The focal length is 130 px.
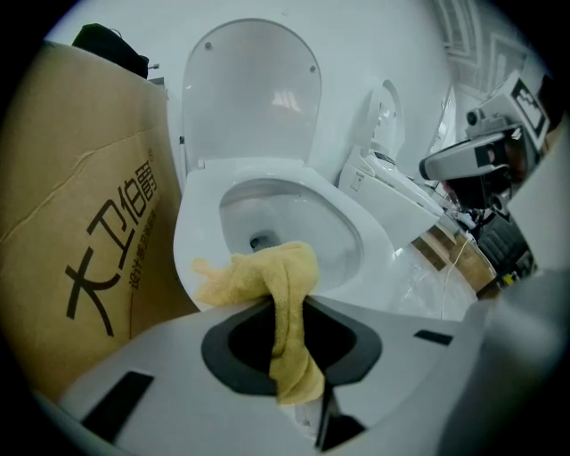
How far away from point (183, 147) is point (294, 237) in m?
0.530

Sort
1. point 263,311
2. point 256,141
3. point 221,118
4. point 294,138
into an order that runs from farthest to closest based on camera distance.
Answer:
point 294,138, point 256,141, point 221,118, point 263,311

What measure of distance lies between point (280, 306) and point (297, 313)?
0.013 metres

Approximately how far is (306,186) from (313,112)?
235 millimetres

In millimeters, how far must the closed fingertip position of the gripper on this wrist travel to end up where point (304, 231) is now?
292

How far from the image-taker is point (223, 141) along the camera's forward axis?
0.275m

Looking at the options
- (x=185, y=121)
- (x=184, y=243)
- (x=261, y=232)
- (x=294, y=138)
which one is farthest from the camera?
(x=261, y=232)

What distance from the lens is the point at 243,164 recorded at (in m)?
0.312

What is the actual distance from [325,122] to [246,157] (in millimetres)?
558

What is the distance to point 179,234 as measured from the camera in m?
0.144

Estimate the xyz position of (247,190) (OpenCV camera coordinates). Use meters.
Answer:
(-0.101, -0.101, 0.340)

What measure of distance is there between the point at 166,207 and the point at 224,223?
0.644 ft

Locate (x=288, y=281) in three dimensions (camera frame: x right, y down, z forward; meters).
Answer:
(0.002, 0.041, 0.097)

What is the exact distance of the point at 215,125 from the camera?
0.243m

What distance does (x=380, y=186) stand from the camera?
1.907 feet

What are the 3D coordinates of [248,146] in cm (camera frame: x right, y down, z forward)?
(-9.7, -21.3, 31.2)

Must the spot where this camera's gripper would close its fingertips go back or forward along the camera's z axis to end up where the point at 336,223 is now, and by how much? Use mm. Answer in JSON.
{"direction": "forward", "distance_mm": 205}

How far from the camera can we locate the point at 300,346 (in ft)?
0.287

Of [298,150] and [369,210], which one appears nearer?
[298,150]

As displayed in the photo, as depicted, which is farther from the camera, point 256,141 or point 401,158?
point 401,158

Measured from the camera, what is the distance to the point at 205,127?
23.6 cm

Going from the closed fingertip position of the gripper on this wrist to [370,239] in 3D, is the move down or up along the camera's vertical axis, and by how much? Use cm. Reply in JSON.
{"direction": "up", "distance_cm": 3.3}

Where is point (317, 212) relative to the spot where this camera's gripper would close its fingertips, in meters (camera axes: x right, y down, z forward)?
(0.081, -0.097, 0.252)

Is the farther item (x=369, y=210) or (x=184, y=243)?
(x=369, y=210)

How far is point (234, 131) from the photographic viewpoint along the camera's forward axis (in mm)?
273

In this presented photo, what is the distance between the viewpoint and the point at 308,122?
0.333 metres
